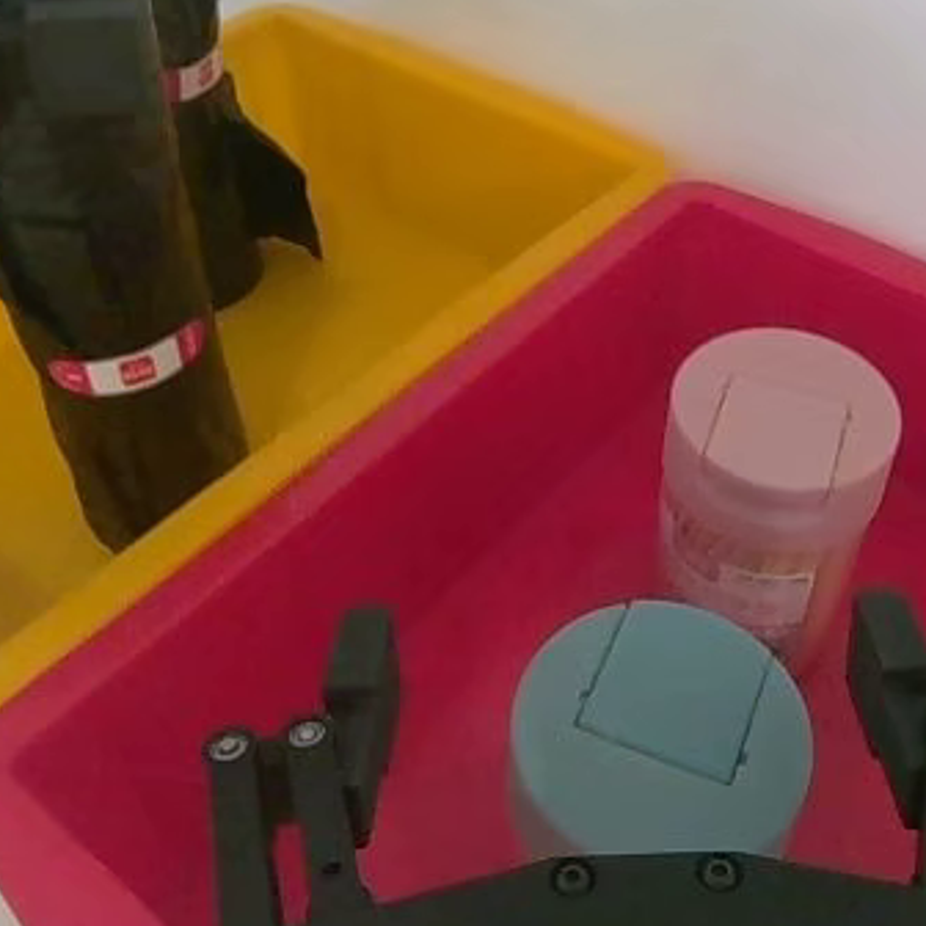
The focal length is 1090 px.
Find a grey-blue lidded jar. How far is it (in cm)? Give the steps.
Pixel: (660, 734)
Opposite edges: (511, 727), (808, 727)
Size in the image = 808 - 511 = 297 px
Actual size: about 4.8 cm
Distance = focal length * actual size / size in the image = 1090 * 4.8 / 297 = 17.6 cm
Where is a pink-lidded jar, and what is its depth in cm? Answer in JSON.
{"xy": [775, 445], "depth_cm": 22.5}
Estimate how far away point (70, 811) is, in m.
0.196
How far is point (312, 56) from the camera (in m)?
0.391
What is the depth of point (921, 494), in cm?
31.7
